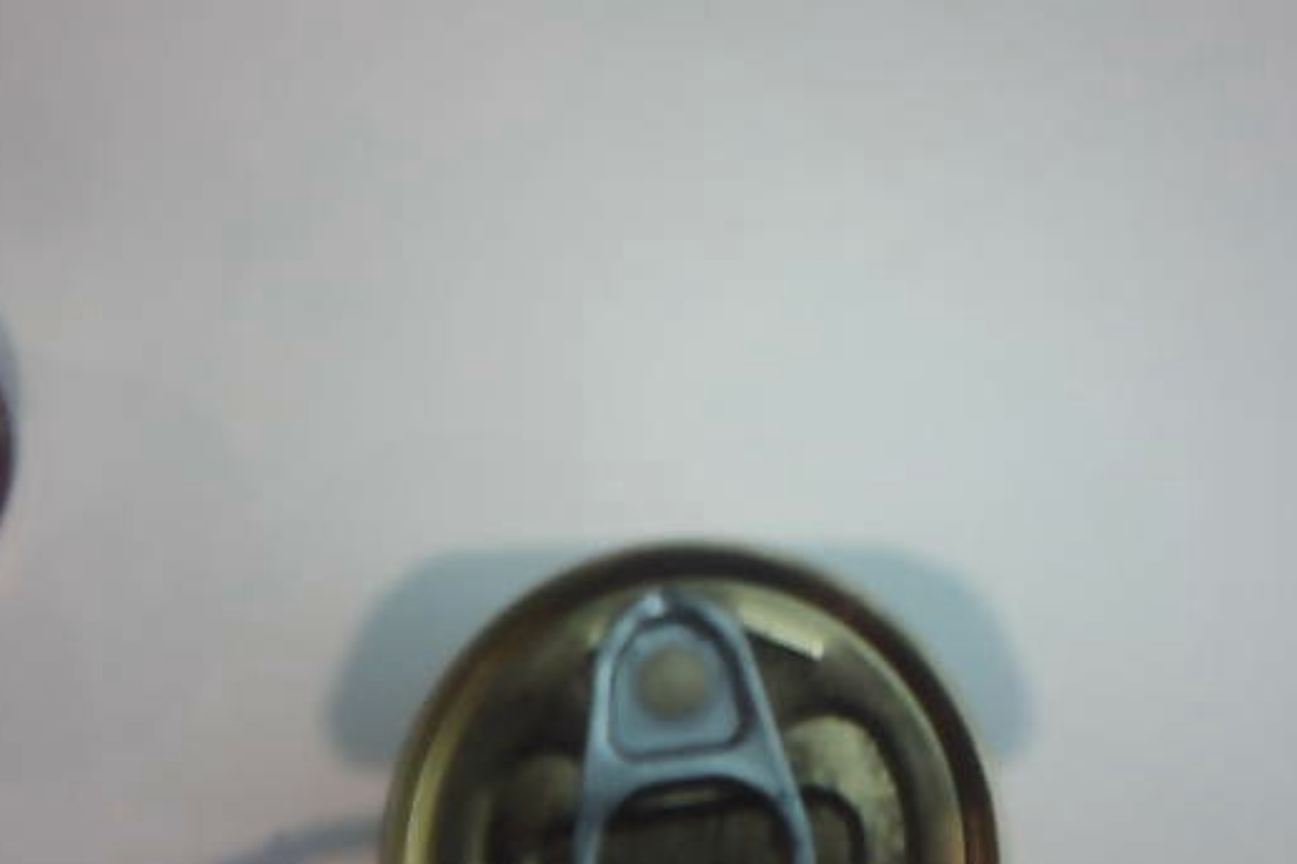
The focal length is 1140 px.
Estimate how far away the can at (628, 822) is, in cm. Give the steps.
Actual size ≈ 5.4 cm
Edges: (386, 822), (995, 822)
Apparent size = 995 - 386 = 609 px
Distance = focal length · actual size / apparent size = 1140 · 5.4 / 609 = 10.1 cm
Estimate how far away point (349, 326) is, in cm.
16.3
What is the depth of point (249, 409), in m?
0.160
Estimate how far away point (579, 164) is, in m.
0.168
